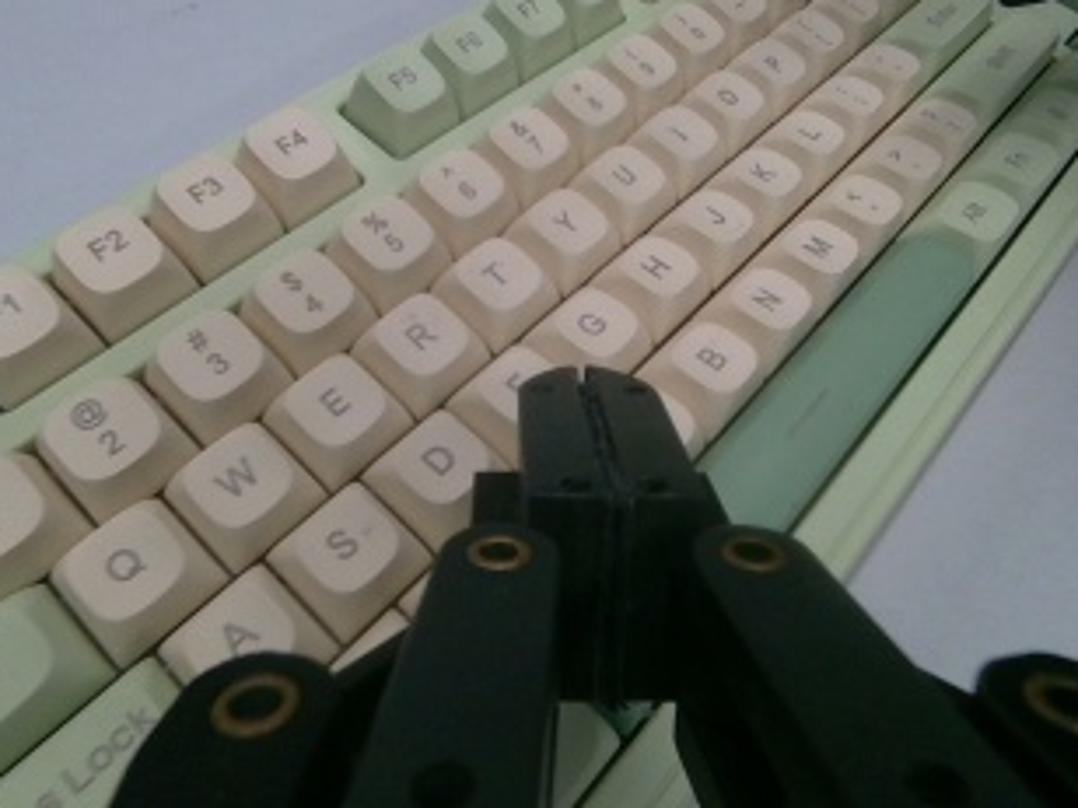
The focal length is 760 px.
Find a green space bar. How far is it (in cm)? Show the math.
Location: (803, 424)
Edge pixels: (803, 346), (879, 408)
Size in pixels = √((879 - 803)² + (408 - 346)²) = 98 px
True size ≈ 1.7 cm
Depth = focal length × true size / size in pixels = 760 × 1.7 / 98 = 13.2 cm
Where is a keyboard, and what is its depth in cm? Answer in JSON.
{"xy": [729, 183], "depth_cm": 15.9}
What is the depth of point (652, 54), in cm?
17.1
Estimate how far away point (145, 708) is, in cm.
9.7
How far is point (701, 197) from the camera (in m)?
0.154
